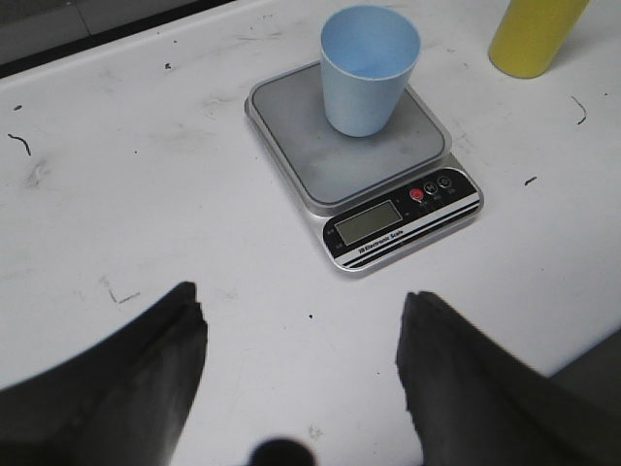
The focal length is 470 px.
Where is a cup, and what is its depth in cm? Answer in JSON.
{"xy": [370, 43], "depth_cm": 38.7}
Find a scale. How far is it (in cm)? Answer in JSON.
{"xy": [380, 194], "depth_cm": 40.5}
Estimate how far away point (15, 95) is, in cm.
46.9
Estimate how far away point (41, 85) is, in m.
0.47
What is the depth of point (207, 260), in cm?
39.4
